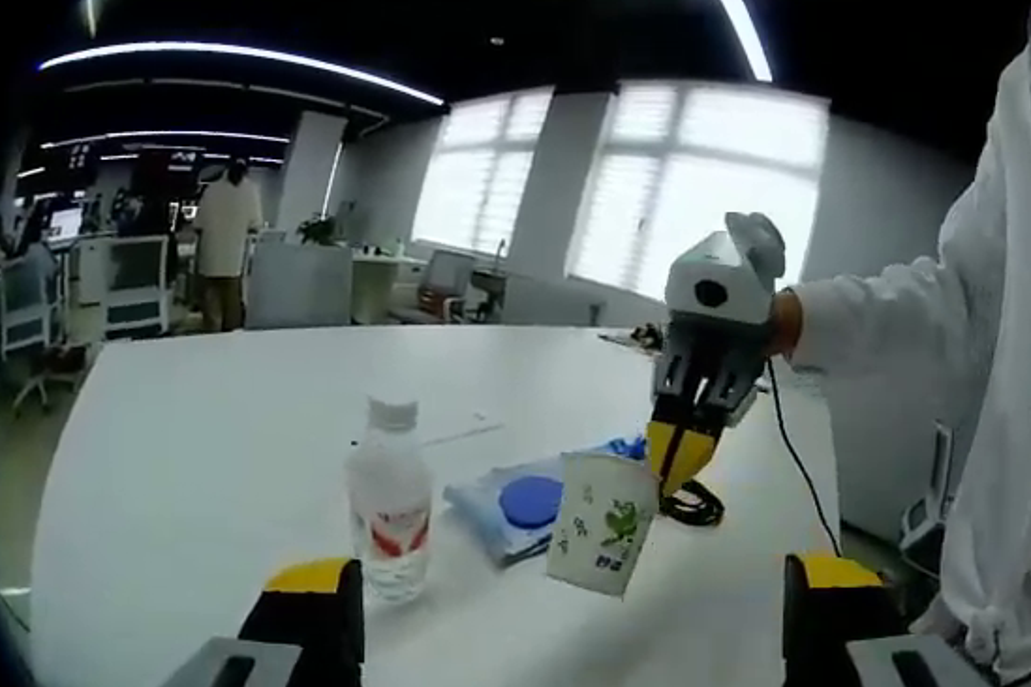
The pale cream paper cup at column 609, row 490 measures 5.5 centimetres across.
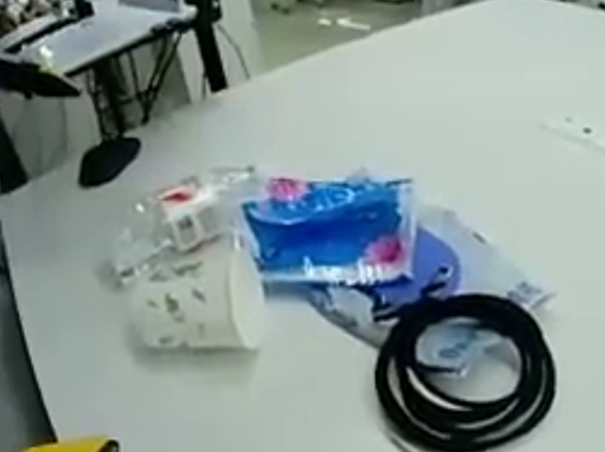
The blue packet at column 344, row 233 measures 13.1 centimetres across.
